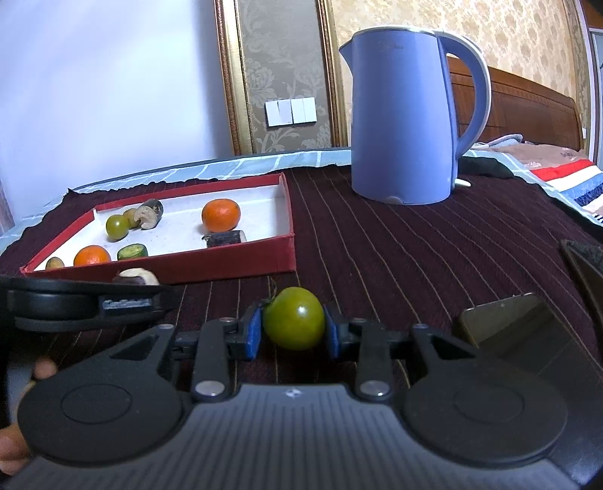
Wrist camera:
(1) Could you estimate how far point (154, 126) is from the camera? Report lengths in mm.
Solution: 915 mm
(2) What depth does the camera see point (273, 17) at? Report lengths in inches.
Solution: 29.2 in
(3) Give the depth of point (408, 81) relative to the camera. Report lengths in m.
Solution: 0.269 m
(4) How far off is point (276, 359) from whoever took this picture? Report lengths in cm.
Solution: 15.1 cm
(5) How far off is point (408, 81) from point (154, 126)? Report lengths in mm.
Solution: 954 mm
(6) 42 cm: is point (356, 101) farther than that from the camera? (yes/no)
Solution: no
